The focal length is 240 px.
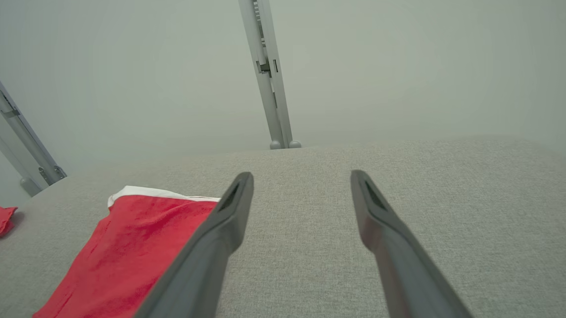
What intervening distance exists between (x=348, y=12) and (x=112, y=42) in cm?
70.7

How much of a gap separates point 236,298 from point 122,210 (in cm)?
16.5

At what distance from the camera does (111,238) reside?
0.269 metres

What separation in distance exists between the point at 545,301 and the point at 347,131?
24.13 inches

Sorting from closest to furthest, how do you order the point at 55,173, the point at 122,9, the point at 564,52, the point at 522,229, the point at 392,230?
1. the point at 392,230
2. the point at 522,229
3. the point at 564,52
4. the point at 122,9
5. the point at 55,173

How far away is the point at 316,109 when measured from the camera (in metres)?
0.744

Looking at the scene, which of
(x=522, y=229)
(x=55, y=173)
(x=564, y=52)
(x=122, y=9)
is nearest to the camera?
(x=522, y=229)

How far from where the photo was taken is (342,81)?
2.248 ft

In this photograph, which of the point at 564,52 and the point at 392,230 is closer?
the point at 392,230

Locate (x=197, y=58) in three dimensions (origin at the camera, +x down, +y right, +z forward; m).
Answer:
(-0.302, -0.255, 0.743)

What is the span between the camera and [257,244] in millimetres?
295

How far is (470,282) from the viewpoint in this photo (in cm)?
21.1

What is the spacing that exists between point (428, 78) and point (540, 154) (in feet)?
1.150

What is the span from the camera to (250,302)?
0.238 m

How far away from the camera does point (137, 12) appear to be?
705mm

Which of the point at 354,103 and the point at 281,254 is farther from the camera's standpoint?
the point at 354,103

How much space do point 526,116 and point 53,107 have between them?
5.134ft

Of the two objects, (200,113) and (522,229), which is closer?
(522,229)

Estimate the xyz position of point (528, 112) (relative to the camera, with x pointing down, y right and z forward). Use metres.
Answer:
(-0.130, 0.676, 0.629)

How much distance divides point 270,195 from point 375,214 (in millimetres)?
289

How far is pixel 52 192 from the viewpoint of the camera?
548mm

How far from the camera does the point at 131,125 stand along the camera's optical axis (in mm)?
908

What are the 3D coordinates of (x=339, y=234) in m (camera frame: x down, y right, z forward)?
(0.088, 0.066, 0.283)
